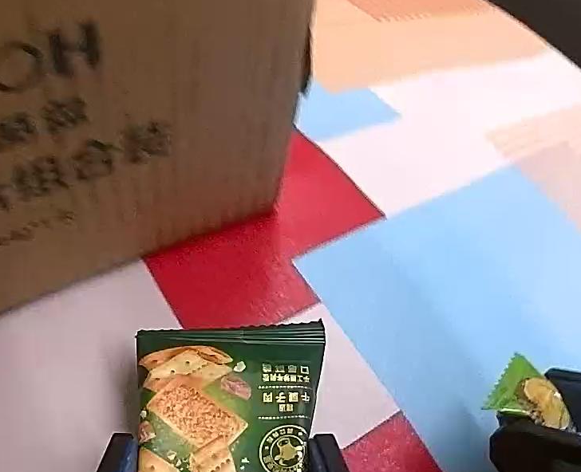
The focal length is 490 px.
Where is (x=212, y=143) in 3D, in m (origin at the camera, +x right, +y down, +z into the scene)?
(-0.022, -0.028, 0.144)

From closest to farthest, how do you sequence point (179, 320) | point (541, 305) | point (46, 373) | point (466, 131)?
point (46, 373)
point (179, 320)
point (541, 305)
point (466, 131)

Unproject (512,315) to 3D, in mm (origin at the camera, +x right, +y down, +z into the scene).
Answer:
(91, 28, 183)

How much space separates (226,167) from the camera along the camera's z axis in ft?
0.509

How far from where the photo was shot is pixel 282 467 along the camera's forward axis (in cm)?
11.0

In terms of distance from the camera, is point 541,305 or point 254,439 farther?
point 541,305

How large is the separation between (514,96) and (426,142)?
113 mm

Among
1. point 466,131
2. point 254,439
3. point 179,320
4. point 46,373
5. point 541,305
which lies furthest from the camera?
point 466,131

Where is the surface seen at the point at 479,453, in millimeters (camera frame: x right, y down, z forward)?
(66, 69, 145)

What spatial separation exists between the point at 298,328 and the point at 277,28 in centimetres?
8.3

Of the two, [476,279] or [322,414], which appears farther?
[476,279]

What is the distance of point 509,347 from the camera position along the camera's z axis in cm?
17.4

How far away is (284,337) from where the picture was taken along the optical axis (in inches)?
5.23

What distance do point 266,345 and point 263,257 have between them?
0.176 feet

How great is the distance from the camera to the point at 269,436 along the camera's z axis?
0.377ft

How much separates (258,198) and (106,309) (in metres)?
0.067

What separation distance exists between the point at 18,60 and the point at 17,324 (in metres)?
0.096

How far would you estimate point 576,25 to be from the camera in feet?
1.449

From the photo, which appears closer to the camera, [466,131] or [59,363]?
[59,363]

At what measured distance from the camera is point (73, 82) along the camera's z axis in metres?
0.102

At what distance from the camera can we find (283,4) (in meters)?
0.118

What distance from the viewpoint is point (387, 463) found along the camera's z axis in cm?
13.8

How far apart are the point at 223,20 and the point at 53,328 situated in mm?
111
